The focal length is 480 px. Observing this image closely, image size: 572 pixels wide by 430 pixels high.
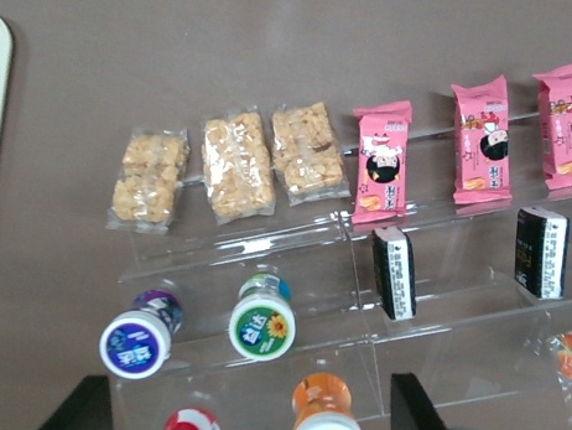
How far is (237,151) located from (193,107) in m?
0.079

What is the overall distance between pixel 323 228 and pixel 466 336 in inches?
8.34

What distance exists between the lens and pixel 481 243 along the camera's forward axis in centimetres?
55.3

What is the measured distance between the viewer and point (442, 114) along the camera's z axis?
53.5cm

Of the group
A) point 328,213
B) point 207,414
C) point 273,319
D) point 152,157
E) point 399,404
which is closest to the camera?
point 399,404

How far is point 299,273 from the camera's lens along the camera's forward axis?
0.552 metres

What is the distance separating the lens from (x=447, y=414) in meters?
0.585

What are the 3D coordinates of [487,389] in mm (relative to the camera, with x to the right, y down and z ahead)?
(240, 209, 567)

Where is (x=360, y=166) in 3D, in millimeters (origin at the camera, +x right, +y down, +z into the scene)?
(74, -48, 476)

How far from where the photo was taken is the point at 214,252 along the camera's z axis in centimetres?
55.0

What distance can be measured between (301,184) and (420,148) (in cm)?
15.2

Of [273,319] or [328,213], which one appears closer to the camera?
[273,319]

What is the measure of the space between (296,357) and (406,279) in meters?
0.202

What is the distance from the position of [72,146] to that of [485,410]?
0.584 m

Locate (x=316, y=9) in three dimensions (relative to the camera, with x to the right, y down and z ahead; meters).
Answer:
(0.033, -0.224, 0.518)

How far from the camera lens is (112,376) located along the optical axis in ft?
1.886

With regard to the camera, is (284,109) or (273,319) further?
(284,109)

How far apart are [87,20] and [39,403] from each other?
455mm

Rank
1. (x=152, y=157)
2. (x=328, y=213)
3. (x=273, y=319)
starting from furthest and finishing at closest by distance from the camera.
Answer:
(x=328, y=213), (x=152, y=157), (x=273, y=319)

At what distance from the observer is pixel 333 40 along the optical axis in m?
0.522

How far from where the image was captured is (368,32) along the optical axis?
52.2cm

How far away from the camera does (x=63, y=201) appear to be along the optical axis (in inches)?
21.44
